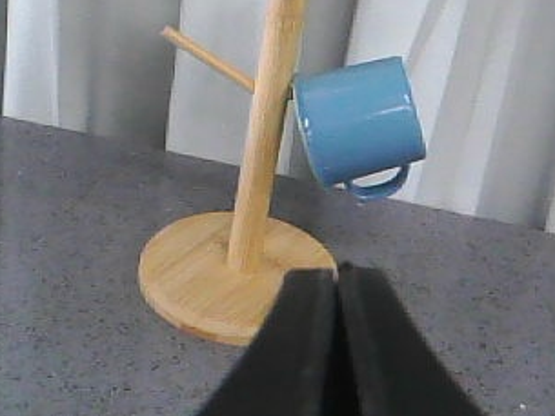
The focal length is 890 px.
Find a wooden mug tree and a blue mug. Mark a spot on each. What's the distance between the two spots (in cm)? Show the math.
Wooden mug tree: at (215, 266), depth ≈ 56.9 cm
Blue mug: at (357, 115), depth ≈ 51.0 cm
Difference across the image ≈ 13.2 cm
Depth difference = 56.9 - 51.0 = 5.9 cm
Distance = √(difference across the image² + depth difference²) = √(13.2² + 5.9²) = 14.5 cm
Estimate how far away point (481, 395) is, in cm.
52.1
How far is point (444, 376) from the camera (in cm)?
8.7
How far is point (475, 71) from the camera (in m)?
0.66
